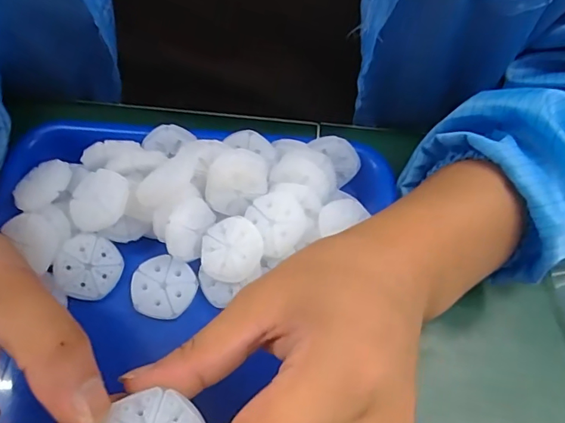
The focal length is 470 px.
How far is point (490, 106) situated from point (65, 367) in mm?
236

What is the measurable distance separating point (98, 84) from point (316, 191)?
190mm

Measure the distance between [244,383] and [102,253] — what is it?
0.454 feet

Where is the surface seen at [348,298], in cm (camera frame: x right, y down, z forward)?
(2.4, 3.2, 17.1)

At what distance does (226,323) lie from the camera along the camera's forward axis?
0.597 ft

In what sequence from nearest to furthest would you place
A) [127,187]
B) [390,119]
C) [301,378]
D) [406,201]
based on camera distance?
[301,378]
[406,201]
[127,187]
[390,119]

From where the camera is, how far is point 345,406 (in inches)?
5.73

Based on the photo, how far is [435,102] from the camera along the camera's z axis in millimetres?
339

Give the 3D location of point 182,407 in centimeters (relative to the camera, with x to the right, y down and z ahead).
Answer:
(-3.6, 7.1, 16.4)

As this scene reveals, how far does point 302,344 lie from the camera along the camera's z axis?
0.155m

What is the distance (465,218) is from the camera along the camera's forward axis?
232 millimetres

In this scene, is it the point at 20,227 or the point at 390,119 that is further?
the point at 390,119

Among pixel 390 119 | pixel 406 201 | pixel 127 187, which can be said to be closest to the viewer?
pixel 406 201

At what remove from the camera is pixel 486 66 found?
0.296m

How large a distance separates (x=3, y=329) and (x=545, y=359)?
282mm

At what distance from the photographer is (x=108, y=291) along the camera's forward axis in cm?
27.1

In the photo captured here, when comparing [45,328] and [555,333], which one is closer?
[45,328]

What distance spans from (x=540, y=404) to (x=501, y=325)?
4.6 centimetres

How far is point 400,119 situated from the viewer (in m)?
0.358

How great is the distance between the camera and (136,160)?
281mm

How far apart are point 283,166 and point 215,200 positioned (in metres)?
0.047

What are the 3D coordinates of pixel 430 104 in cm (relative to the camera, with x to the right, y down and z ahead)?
(10.4, -7.6, 34.1)
